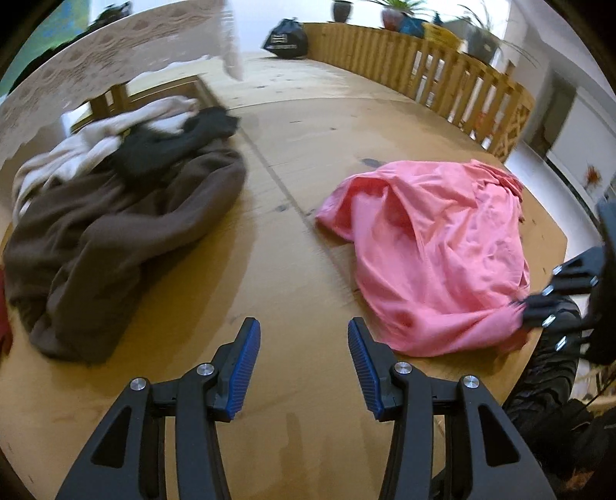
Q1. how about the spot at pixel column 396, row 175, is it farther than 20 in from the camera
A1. No.

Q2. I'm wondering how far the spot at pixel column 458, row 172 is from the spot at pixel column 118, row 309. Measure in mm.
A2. Approximately 477 mm.

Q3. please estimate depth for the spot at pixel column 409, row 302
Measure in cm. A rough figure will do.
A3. Approximately 19 cm.

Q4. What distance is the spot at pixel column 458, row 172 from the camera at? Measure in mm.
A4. Approximately 306 mm.

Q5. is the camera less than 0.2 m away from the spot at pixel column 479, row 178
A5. No.

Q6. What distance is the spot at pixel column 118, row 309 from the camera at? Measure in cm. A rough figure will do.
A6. Approximately 15 cm.

